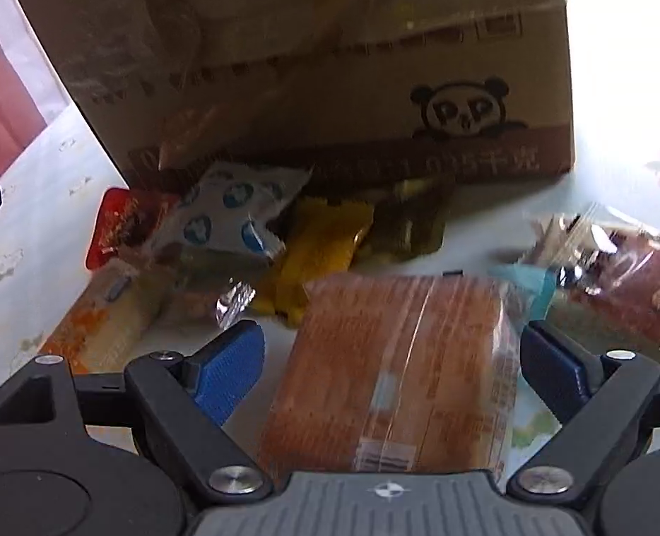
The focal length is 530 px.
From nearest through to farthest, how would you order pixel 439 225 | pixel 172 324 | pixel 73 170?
pixel 439 225 < pixel 172 324 < pixel 73 170

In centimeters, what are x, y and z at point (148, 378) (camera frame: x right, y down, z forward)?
(-3.2, 2.0, 8.8)

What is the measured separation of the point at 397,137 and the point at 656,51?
0.701 ft

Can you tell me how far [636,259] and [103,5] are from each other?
28.2 cm

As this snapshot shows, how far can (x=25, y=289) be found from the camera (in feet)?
1.189

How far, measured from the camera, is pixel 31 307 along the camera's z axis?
0.343m

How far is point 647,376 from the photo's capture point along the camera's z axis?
7.9 cm

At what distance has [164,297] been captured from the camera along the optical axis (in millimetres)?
289

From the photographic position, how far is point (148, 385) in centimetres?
8.5

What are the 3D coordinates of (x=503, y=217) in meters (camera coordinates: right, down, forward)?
(0.086, -0.025, 0.253)

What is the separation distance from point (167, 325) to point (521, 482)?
0.826 ft

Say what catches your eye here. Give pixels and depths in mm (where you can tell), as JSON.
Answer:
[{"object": "orange-brown wrapped pack", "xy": [400, 370]}, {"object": "dark olive packet", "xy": [405, 221], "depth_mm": 263}, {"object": "yellow packet", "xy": [323, 257], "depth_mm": 259}]

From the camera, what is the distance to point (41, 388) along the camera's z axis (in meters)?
0.083

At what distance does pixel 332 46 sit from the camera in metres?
0.221

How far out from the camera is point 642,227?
0.666 feet

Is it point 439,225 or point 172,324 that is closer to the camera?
point 439,225

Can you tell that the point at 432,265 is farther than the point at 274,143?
No

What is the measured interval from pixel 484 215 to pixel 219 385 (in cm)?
18.7
